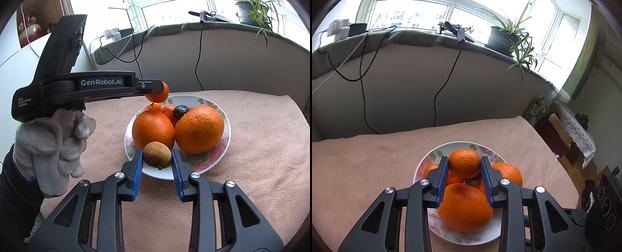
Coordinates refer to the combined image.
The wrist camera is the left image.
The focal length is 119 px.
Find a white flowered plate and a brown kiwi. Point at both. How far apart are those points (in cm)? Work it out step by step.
White flowered plate: at (227, 136), depth ≈ 14.9 cm
Brown kiwi: at (157, 157), depth ≈ 10.7 cm
Offset across the image ≈ 10.3 cm
Depth offset = 14.9 − 10.7 = 4.2 cm
Distance = √(offset across the image² + depth offset²) = √(10.3² + 4.2²) = 11.1 cm
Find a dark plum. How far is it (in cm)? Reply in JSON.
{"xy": [180, 111], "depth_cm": 18.8}
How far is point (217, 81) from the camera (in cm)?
39.0
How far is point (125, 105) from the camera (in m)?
0.340
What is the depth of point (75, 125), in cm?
9.9
